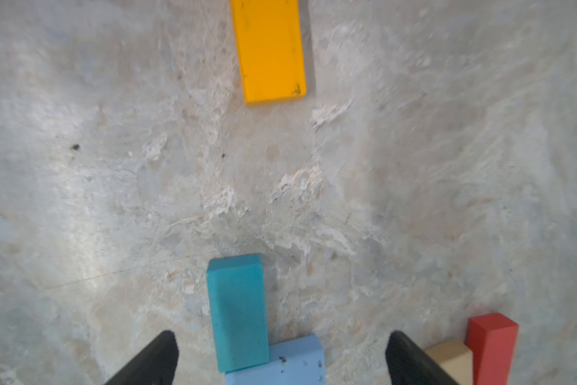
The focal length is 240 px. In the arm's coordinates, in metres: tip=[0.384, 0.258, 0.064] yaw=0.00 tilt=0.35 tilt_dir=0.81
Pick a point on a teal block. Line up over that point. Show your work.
Teal block: at (236, 312)
Spot straight below the gripper: (266, 284)
Offset right in the image ≈ -0.018 m
Offset up in the image ≈ -0.006 m
Image right, in the arm's axes = (cos(yaw), sin(yaw)) = (cos(0.00), sin(0.00)) = (1.000, 0.000)
Image up, in the arm's axes = (-sin(yaw), cos(yaw)) = (0.000, 1.000)
Move = offset right * image right + offset up * image up = -0.018 * (1.000, 0.000) + (-0.006) * (0.000, 1.000) = (-0.018, -0.006) m
Target = tip + move = (0.384, 0.258) + (-0.018, -0.006) = (0.366, 0.252) m
Length of the move = sqrt((-0.018)^2 + (-0.006)^2) = 0.019 m
Lined up already (within 0.02 m)? 0.019 < 0.02, so yes
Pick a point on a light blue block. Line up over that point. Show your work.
Light blue block: at (278, 376)
Spot straight below the gripper: (266, 284)
Offset right in the image ≈ 0.005 m
Offset up in the image ≈ -0.048 m
Image right, in the arm's axes = (cos(yaw), sin(yaw)) = (cos(0.00), sin(0.00)) = (1.000, 0.000)
Image up, in the arm's axes = (-sin(yaw), cos(yaw)) = (0.000, 1.000)
Move = offset right * image right + offset up * image up = 0.005 * (1.000, 0.000) + (-0.048) * (0.000, 1.000) = (0.005, -0.048) m
Target = tip + move = (0.384, 0.258) + (0.005, -0.048) = (0.389, 0.210) m
Length of the move = sqrt(0.005^2 + (-0.048)^2) = 0.048 m
Lined up already (within 0.02 m)? 0.048 >= 0.02, so no
